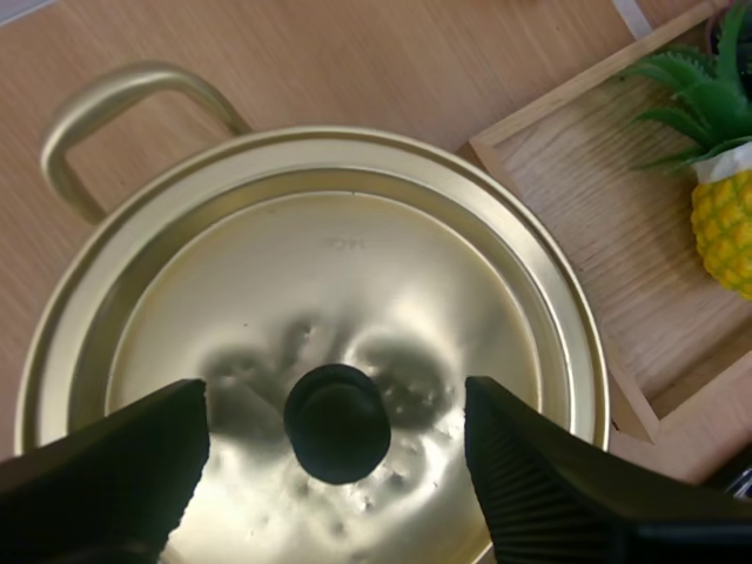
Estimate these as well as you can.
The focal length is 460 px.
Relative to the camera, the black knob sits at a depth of 0.109m.
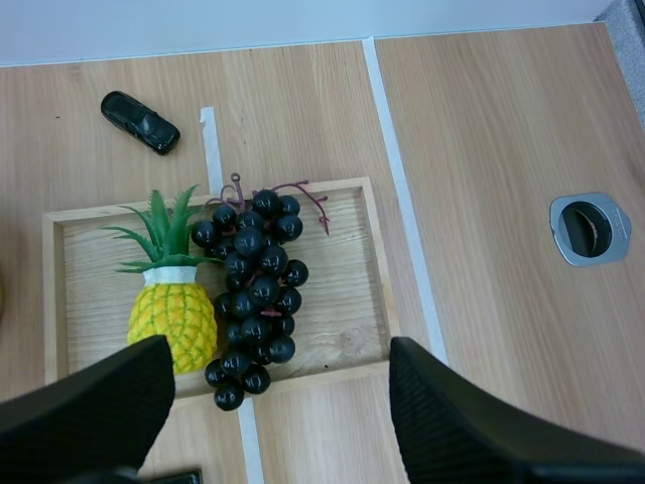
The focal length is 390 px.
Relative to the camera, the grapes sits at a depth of 0.268m.
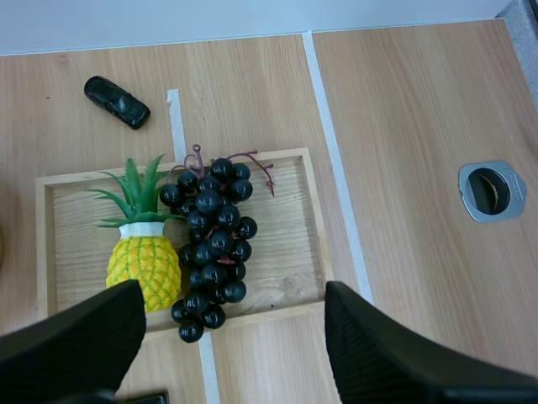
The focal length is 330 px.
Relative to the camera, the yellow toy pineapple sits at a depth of 0.257m.
